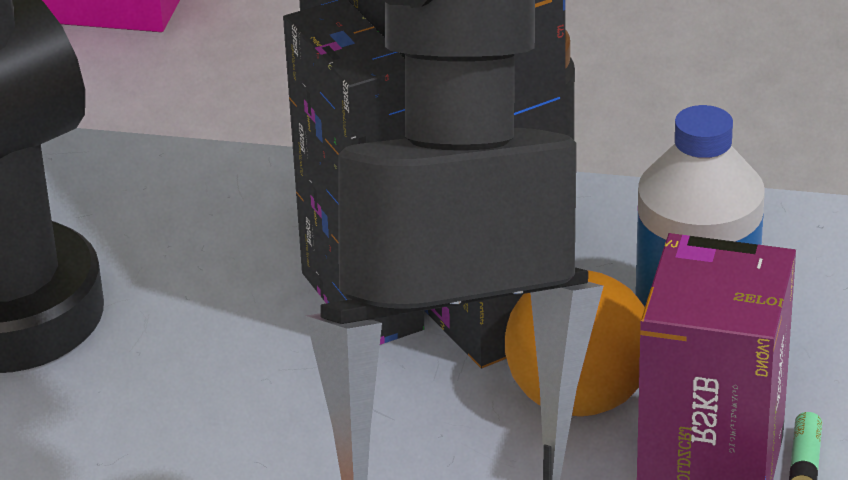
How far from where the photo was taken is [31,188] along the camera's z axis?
1.36 meters

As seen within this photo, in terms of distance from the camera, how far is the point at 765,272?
1.25 m

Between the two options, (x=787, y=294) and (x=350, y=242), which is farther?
(x=787, y=294)

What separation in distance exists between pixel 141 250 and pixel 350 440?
0.45 m

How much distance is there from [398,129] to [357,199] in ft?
0.92

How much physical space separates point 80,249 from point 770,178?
5.689ft

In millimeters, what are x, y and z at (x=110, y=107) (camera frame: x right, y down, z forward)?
(-397, -168, 3220)

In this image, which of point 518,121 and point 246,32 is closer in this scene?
point 518,121

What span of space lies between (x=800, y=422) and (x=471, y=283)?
1.053 feet

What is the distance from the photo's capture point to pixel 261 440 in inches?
52.92

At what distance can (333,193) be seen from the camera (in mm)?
1369

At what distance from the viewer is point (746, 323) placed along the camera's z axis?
121.3cm

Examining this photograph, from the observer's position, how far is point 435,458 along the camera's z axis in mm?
1328

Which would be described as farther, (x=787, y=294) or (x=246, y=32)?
(x=246, y=32)

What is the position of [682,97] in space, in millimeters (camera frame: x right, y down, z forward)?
(325, -179, 3198)

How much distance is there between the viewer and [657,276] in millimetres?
1245

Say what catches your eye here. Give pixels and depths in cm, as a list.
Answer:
- box (714,361): 122.2 cm

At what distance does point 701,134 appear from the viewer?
1.31 metres
